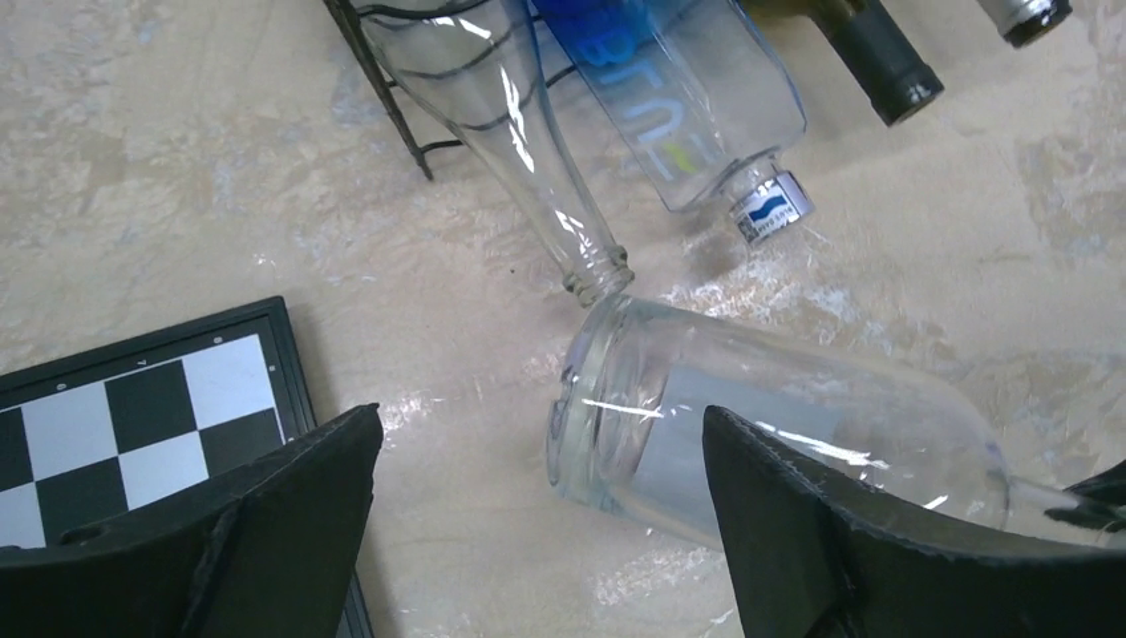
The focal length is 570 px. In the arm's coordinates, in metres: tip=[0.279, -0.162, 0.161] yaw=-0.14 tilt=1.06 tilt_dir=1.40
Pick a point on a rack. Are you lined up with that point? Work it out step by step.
Rack: pixel (397, 113)
Going straight down, the gripper lands at: (536, 434)
Offset right in the picture ≈ -0.077 m
Offset up in the picture ≈ 0.164 m
Picture right, in the arm's axes = (cos(yaw), sin(yaw)) = (cos(-0.14), sin(-0.14)) = (0.990, -0.140)
Picture up, in the arm's axes = (-sin(yaw), cos(yaw)) = (0.140, 0.990)
Move = offset right × picture right + offset up × picture up = -0.077 × (0.990, -0.140) + 0.164 × (0.140, 0.990) = (-0.053, 0.173) m
New position = tip + move = (0.279, -0.162) + (-0.053, 0.173) = (0.226, 0.011) m
Distance to move = √((-0.053)² + 0.173²) = 0.181 m
Lined up (within 0.02 m)? 0.181 ≥ 0.02, so no
